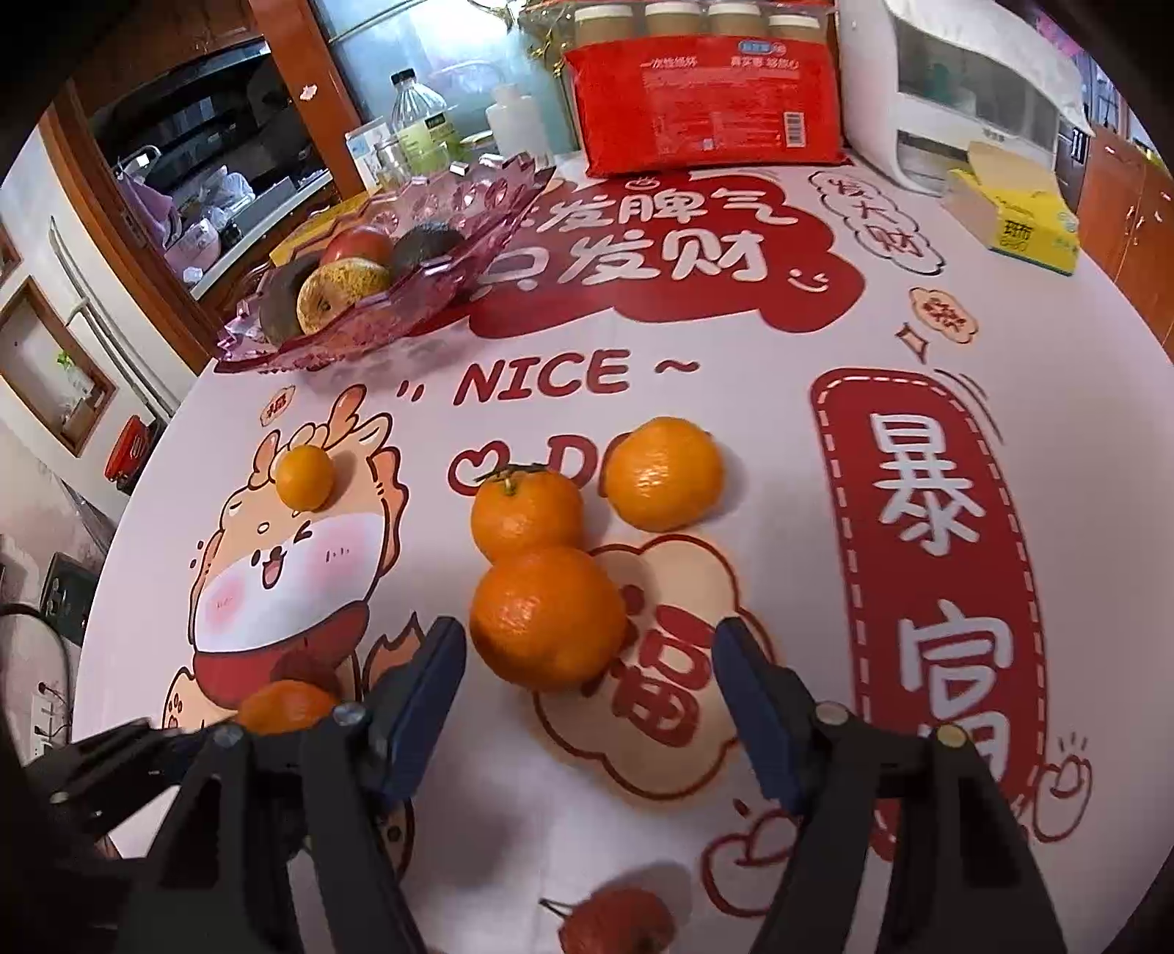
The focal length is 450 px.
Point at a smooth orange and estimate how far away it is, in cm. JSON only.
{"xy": [548, 621], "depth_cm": 11.6}
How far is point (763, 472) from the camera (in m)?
0.166
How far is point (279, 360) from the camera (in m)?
0.182
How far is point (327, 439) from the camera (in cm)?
23.6
